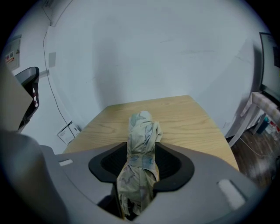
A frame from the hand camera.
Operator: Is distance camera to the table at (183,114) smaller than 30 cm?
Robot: yes
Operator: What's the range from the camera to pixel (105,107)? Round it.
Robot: around 51 cm
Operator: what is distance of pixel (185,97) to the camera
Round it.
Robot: around 32 cm
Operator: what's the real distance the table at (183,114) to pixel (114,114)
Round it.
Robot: around 35 cm
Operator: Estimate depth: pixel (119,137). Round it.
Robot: around 22 cm
